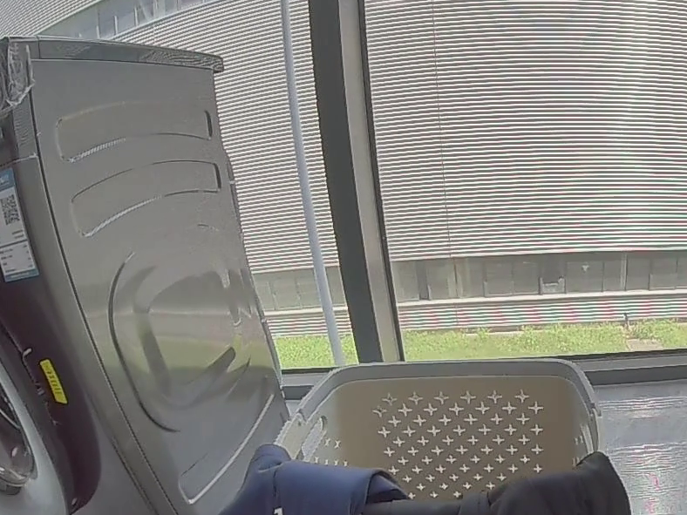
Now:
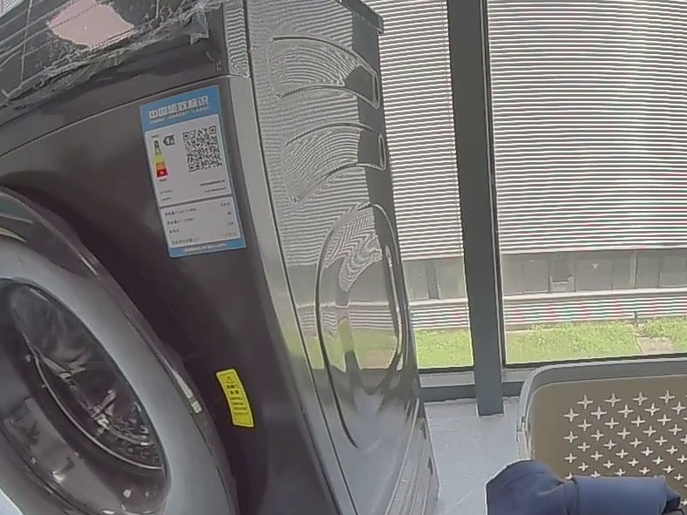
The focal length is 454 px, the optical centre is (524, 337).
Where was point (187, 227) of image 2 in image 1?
[10, 262]
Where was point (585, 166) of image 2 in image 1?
[465, 174]
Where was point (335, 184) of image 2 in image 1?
[134, 217]
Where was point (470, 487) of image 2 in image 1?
hidden
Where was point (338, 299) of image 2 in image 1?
[137, 309]
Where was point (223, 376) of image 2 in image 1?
[45, 365]
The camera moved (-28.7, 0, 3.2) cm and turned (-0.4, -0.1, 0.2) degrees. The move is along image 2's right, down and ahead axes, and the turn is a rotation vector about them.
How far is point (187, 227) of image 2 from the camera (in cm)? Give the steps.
In image 1: (10, 262)
Lens distortion: too large to triangulate
Estimated depth ≈ 26.7 cm
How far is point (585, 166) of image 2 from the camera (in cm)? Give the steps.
In image 1: (465, 174)
Lens distortion: too large to triangulate
Estimated depth ≈ 103.1 cm
